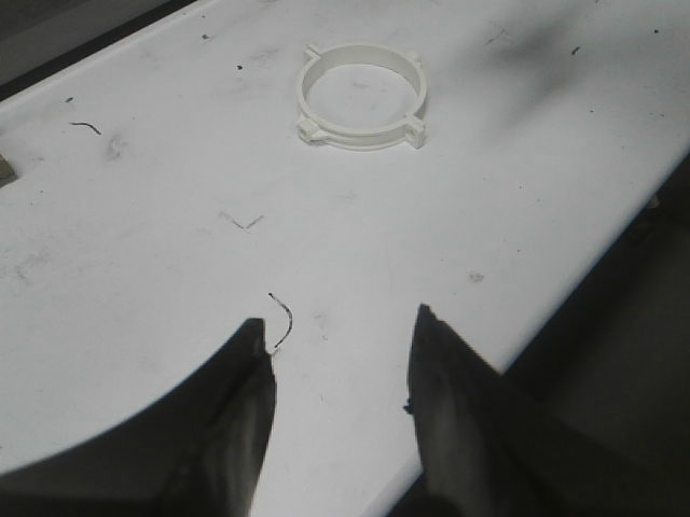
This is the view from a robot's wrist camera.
What's the distance to the surface at <148, 68> from the camera position?

Somewhere near 20.6 inches.

The surface at <178, 130> is how far from the camera?

Maybe 18.7 inches.

Please report the distance between the lens and the surface at <496, 407>.

About 3.2 inches from the camera.

Length of the straight line joining the surface at <3, 185> and the surface at <148, 68>?

Approximately 6.8 inches.

Could you check which is nearer to the camera, the surface at <99, 46> or the surface at <3, 185>?

The nearer one is the surface at <3, 185>.

